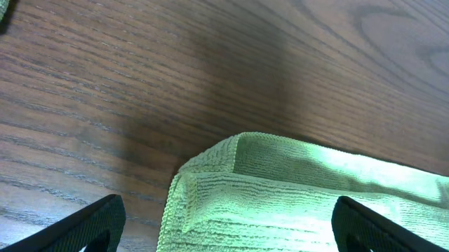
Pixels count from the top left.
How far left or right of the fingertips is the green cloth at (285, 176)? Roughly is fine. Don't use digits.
Right five centimetres
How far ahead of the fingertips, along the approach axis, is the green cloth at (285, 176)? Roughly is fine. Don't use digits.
Seven centimetres
